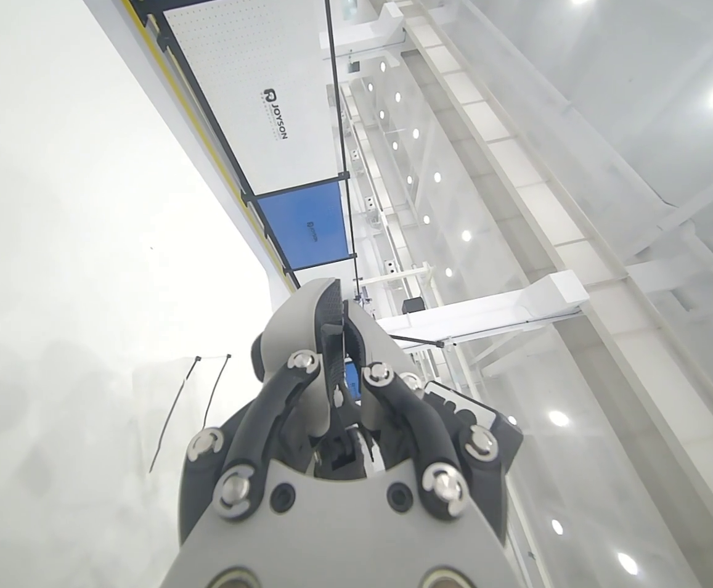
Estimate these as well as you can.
Is the spot at pixel (537, 425) more in the foreground than the spot at pixel (655, 177)?
(A) No (B) Yes
A
Is the spot at pixel (603, 357) more in the foreground than the spot at pixel (347, 268)?
(A) No (B) Yes
B
Is the spot at pixel (374, 135) more in the foreground than the spot at pixel (266, 198)?
(A) No (B) Yes
A
If I drew a straight line from the spot at pixel (374, 135) to the spot at pixel (655, 177), how long would it be?
(A) 5.06 metres (B) 1.20 metres (C) 2.47 metres
A
